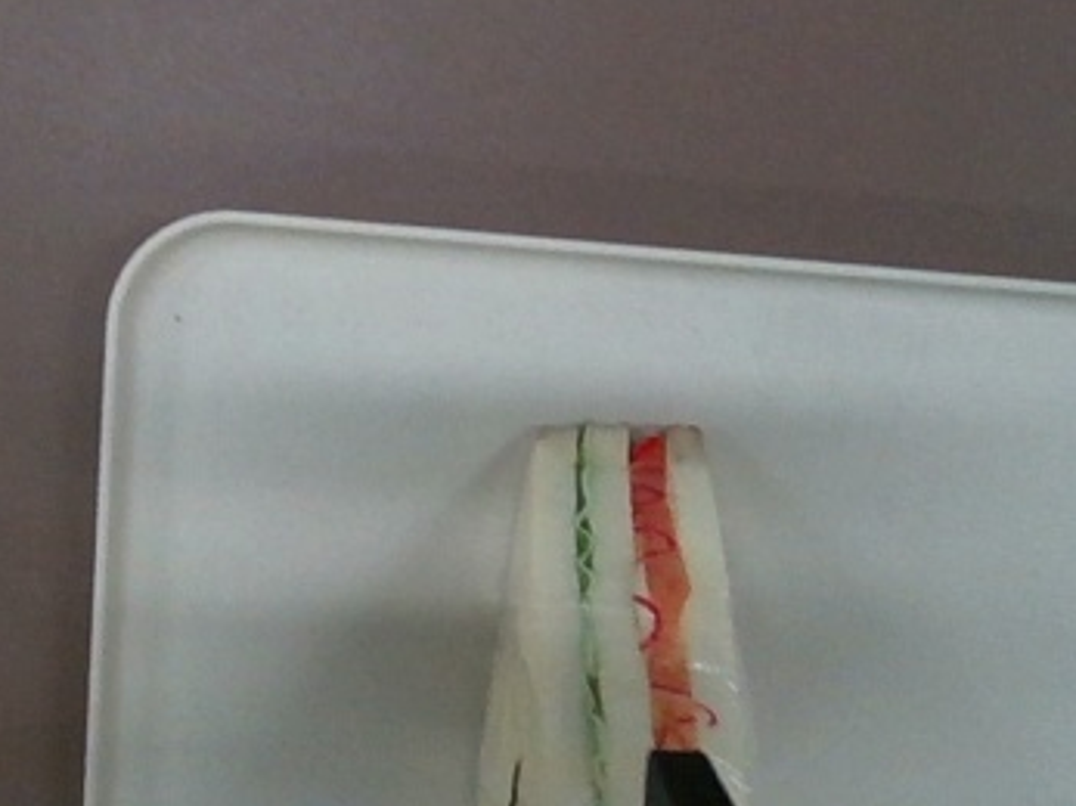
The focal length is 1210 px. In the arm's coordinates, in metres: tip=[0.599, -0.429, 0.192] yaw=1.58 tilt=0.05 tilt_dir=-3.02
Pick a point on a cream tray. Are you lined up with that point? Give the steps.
Cream tray: pixel (293, 553)
Spot straight below the gripper: (348, 488)
Offset right in the picture ≈ -0.016 m
Offset up in the picture ≈ -0.020 m
Picture right, in the arm's axes = (cos(yaw), sin(yaw)) = (cos(1.58), sin(1.58)) = (-0.009, 1.000)
Picture up, in the arm's axes = (-sin(yaw), cos(yaw)) = (-1.000, -0.009)
Move = offset right * picture right + offset up * picture up = -0.016 * (-0.009, 1.000) + (-0.020) * (-1.000, -0.009) = (0.020, -0.016) m
Goal = tip + move = (0.599, -0.429) + (0.020, -0.016) = (0.619, -0.445) m
Length of the move = sqrt(0.020^2 + (-0.016)^2) = 0.026 m
Lined up (within 0.02 m)? 0.026 >= 0.02, so no
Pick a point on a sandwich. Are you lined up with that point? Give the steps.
Sandwich: pixel (606, 677)
Spot straight below the gripper: (348, 488)
Offset right in the picture ≈ 0.063 m
Offset up in the picture ≈ -0.034 m
Picture right, in the arm's axes = (cos(yaw), sin(yaw)) = (cos(1.58), sin(1.58)) = (-0.009, 1.000)
Picture up, in the arm's axes = (-sin(yaw), cos(yaw)) = (-1.000, -0.009)
Move = offset right * picture right + offset up * picture up = 0.063 * (-0.009, 1.000) + (-0.034) * (-1.000, -0.009) = (0.033, 0.063) m
Goal = tip + move = (0.599, -0.429) + (0.033, 0.063) = (0.632, -0.366) m
Length of the move = sqrt(0.033^2 + 0.063^2) = 0.071 m
Lined up (within 0.02 m)? 0.071 >= 0.02, so no
